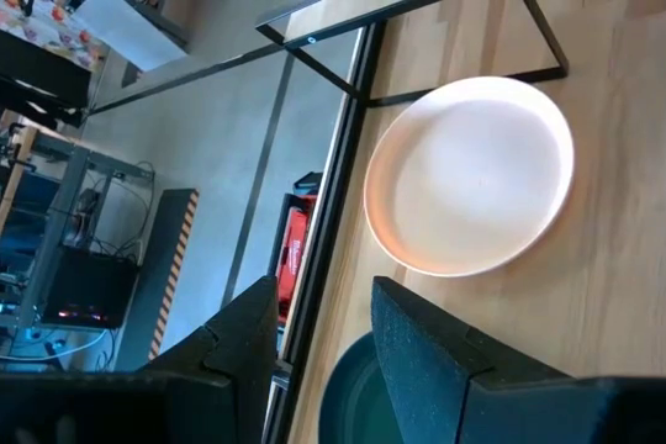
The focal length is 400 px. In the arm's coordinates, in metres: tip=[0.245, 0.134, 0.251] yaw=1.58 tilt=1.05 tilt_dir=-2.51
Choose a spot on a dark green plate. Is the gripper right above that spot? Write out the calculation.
Dark green plate: at (353, 394)
Spot straight below the gripper: (577, 365)
Offset right in the picture ≈ -0.184 m
Offset up in the picture ≈ -0.013 m
Picture right, in the arm's axes = (cos(yaw), sin(yaw)) = (cos(1.58), sin(1.58)) = (-0.009, 1.000)
Picture up, in the arm's axes = (-sin(yaw), cos(yaw)) = (-1.000, -0.009)
Move = offset right × picture right + offset up × picture up = -0.184 × (-0.009, 1.000) + (-0.013) × (-1.000, -0.009) = (0.015, -0.184) m
Goal = tip + move = (0.245, 0.134) + (0.015, -0.184) = (0.260, -0.050) m
Distance to move = √(0.015² + (-0.184)²) = 0.185 m
Lined up (within 0.02 m)? 0.185 ≥ 0.02, so no
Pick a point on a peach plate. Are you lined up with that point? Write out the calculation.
Peach plate: at (470, 175)
Spot straight below the gripper: (577, 365)
Offset right in the picture ≈ -0.040 m
Offset up in the picture ≈ 0.169 m
Picture right, in the arm's axes = (cos(yaw), sin(yaw)) = (cos(1.58), sin(1.58)) = (-0.009, 1.000)
Picture up, in the arm's axes = (-sin(yaw), cos(yaw)) = (-1.000, -0.009)
Move = offset right × picture right + offset up × picture up = -0.040 × (-0.009, 1.000) + 0.169 × (-1.000, -0.009) = (-0.169, -0.042) m
Goal = tip + move = (0.245, 0.134) + (-0.169, -0.042) = (0.076, 0.092) m
Distance to move = √((-0.169)² + (-0.042)²) = 0.174 m
Lined up (within 0.02 m)? 0.174 ≥ 0.02, so no
